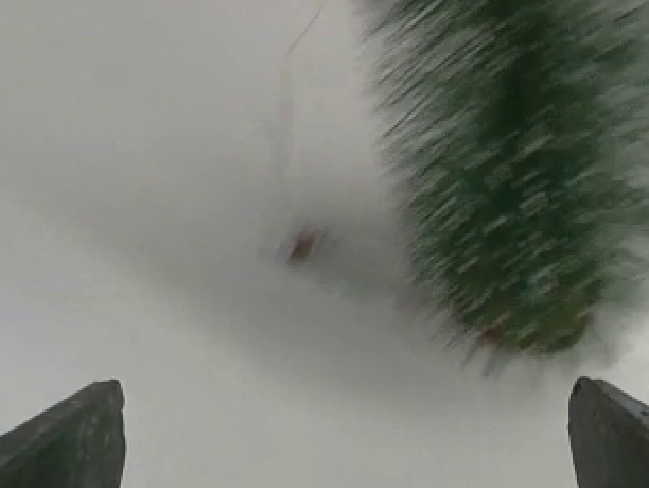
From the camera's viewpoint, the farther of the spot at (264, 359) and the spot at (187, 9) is the spot at (187, 9).
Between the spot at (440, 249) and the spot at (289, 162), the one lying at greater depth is the spot at (289, 162).
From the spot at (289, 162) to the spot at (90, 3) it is 21 cm.
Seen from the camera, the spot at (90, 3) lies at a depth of 61 cm.
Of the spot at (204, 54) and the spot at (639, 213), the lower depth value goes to the spot at (639, 213).
